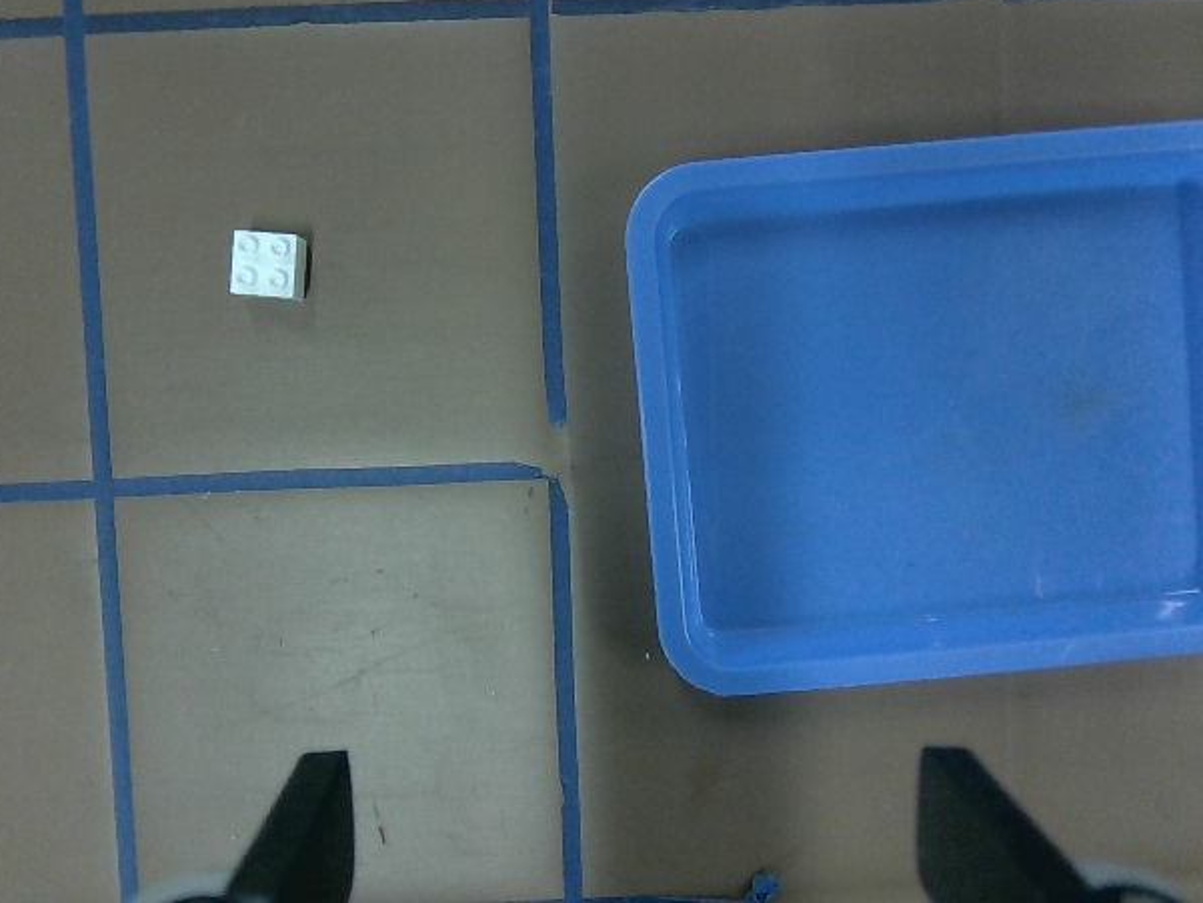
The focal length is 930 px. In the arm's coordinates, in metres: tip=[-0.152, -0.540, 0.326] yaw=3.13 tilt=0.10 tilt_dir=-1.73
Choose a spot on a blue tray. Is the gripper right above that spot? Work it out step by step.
Blue tray: pixel (919, 391)
Spot straight below the gripper: (587, 528)
Gap right in the picture ≈ 0.176 m
Gap up in the picture ≈ 0.069 m
Picture right, in the arm's axes = (cos(yaw), sin(yaw)) = (cos(3.13), sin(3.13)) = (-1.000, 0.012)
Picture up, in the arm's axes = (-sin(yaw), cos(yaw)) = (-0.012, -1.000)
Move = gap right · picture right + gap up · picture up = 0.176 · (-1.000, 0.012) + 0.069 · (-0.012, -1.000) = (-0.177, -0.067) m
Goal = tip + move = (-0.152, -0.540) + (-0.177, -0.067) = (-0.329, -0.607) m
Length of the move = √((-0.177)² + (-0.067)²) = 0.189 m
Lined up (within 0.02 m)? 0.189 ≥ 0.02, so no
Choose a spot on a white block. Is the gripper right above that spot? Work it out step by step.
White block: pixel (267, 261)
Spot straight below the gripper: (587, 528)
Gap right in the picture ≈ -0.159 m
Gap up in the picture ≈ 0.142 m
Picture right, in the arm's axes = (cos(yaw), sin(yaw)) = (cos(3.13), sin(3.13)) = (-1.000, 0.012)
Picture up, in the arm's axes = (-sin(yaw), cos(yaw)) = (-0.012, -1.000)
Move = gap right · picture right + gap up · picture up = -0.159 · (-1.000, 0.012) + 0.142 · (-0.012, -1.000) = (0.157, -0.144) m
Goal = tip + move = (-0.152, -0.540) + (0.157, -0.144) = (0.005, -0.684) m
Length of the move = √(0.157² + (-0.144)²) = 0.213 m
Lined up (within 0.02 m)? 0.213 ≥ 0.02, so no
